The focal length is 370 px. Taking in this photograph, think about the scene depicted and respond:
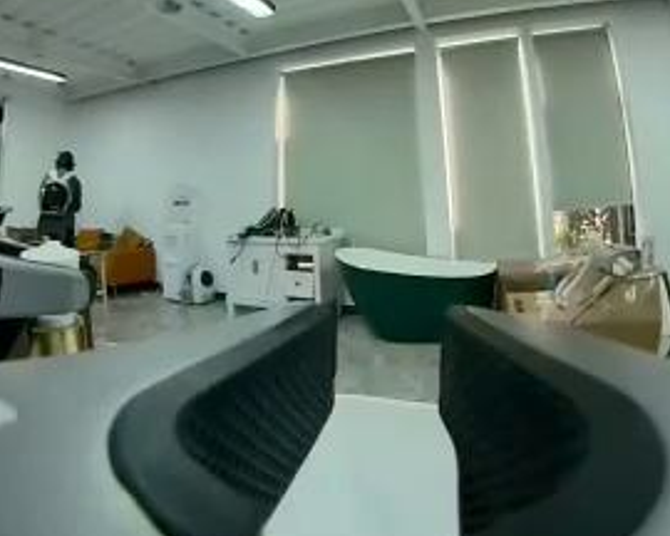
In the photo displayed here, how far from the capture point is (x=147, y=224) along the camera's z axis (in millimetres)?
4804

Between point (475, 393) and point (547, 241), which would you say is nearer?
point (475, 393)

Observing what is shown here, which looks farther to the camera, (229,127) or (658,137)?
(229,127)

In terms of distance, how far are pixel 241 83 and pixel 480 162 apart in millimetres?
2836

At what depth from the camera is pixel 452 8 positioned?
2786 millimetres

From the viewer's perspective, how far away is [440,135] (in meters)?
3.238

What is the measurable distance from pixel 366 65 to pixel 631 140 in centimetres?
269.9

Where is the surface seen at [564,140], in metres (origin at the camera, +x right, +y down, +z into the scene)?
(2.022, -1.001, 2.802)

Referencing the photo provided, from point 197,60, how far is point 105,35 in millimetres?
1177

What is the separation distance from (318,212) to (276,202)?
472 mm

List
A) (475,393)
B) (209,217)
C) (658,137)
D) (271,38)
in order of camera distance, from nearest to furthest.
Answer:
(475,393), (658,137), (271,38), (209,217)

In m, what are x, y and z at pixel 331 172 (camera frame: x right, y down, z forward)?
(-0.051, -0.956, 3.788)

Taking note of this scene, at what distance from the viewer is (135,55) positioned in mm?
4226

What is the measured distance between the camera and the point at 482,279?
260.3 centimetres

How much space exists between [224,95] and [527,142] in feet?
11.197

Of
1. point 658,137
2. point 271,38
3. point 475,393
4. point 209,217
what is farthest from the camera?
point 209,217

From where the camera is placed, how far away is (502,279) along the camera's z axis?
244.3 cm

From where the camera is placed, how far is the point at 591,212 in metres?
2.829

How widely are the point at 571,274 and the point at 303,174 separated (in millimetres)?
2758

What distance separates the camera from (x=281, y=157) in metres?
3.938

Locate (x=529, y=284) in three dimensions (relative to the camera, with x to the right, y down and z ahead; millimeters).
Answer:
(1231, 166, 2314)

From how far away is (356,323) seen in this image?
3547mm

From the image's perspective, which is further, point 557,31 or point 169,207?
point 169,207
